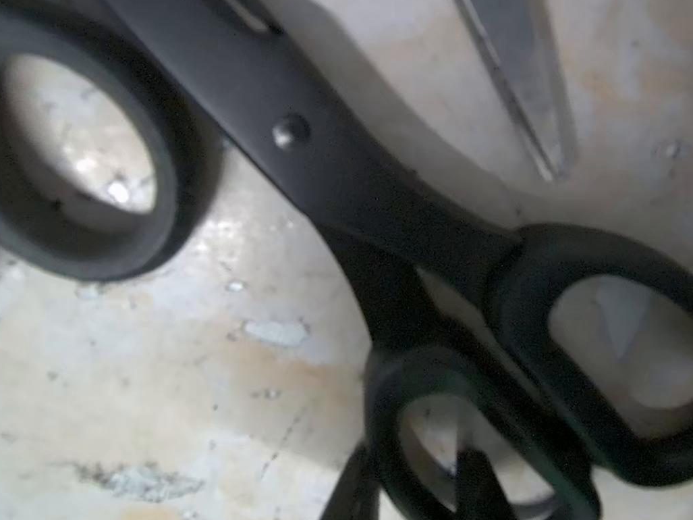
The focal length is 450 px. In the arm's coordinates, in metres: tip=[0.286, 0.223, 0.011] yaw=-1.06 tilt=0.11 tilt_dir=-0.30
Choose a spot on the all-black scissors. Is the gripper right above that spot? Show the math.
All-black scissors: at (305, 132)
Going straight down, the gripper lands at: (407, 479)
Offset right in the picture ≈ -0.016 m
Offset up in the picture ≈ 0.070 m
Picture right, in the arm's axes = (cos(yaw), sin(yaw)) = (cos(-1.06), sin(-1.06)) = (0.489, -0.872)
Picture up, in the arm's axes = (-sin(yaw), cos(yaw)) = (0.872, 0.489)
Move = offset right × picture right + offset up × picture up = -0.016 × (0.489, -0.872) + 0.070 × (0.872, 0.489) = (0.053, 0.048) m
Target = tip + move = (0.286, 0.223) + (0.053, 0.048) = (0.339, 0.271) m
Length of the move = √(0.053² + 0.048²) = 0.072 m
Lined up (within 0.02 m)? 0.072 ≥ 0.02, so no
